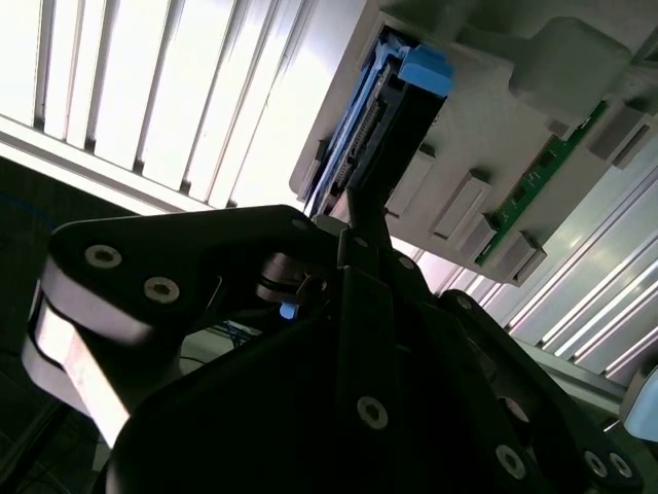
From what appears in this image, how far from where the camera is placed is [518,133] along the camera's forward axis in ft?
0.927

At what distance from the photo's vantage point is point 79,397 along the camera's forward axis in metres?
0.083

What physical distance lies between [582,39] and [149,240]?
0.482ft

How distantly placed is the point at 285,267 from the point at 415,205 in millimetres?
222

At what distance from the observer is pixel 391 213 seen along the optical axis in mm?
312

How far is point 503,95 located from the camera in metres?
0.271

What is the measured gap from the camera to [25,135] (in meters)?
0.319

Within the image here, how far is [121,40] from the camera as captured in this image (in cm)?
27.8

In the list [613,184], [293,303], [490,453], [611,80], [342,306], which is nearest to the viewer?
[490,453]

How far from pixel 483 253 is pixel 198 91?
0.242 m

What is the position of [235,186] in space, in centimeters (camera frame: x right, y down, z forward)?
(-7.5, -4.7, 33.0)

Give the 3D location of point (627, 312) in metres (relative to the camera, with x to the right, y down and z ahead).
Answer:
(0.269, 0.061, 0.361)

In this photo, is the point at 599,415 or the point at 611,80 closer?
the point at 611,80

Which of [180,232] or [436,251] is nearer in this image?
[180,232]

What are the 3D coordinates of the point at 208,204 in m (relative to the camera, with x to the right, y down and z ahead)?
(-0.100, -0.034, 0.341)

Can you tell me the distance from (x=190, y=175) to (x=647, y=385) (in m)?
0.435

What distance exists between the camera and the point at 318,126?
0.293m

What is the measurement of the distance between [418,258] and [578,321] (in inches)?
6.49

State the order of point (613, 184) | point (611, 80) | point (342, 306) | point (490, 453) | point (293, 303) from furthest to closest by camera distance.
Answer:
point (613, 184)
point (611, 80)
point (293, 303)
point (342, 306)
point (490, 453)

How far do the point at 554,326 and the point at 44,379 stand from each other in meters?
0.400

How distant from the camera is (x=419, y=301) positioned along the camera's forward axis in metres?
0.111

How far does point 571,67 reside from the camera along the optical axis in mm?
137

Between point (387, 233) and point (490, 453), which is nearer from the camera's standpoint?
point (490, 453)
